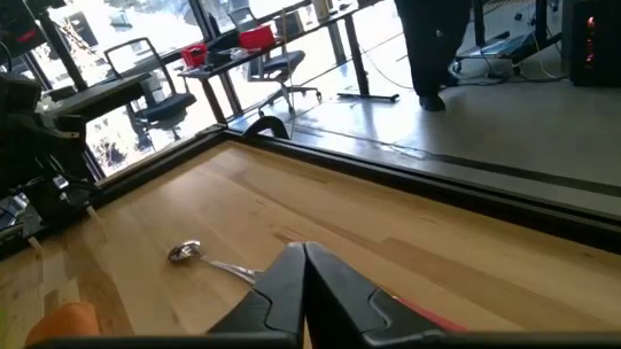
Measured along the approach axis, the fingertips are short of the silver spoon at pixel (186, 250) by 32 centimetres.
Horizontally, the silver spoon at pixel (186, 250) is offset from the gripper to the left.
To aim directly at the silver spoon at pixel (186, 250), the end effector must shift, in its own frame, down.
